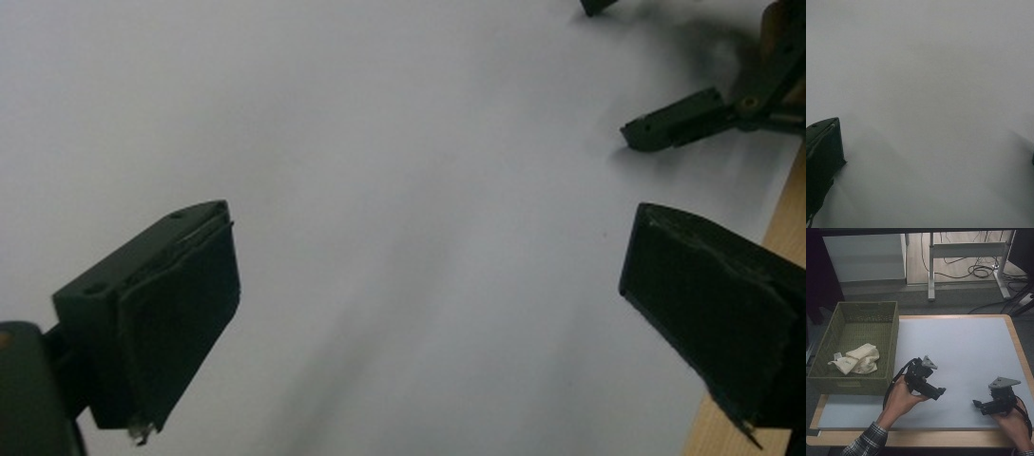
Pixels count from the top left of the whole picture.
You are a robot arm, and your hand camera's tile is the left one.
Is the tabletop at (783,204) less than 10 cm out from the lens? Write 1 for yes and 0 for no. 0
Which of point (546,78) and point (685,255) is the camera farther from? Point (546,78)
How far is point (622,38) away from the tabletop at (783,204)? 12.5 cm
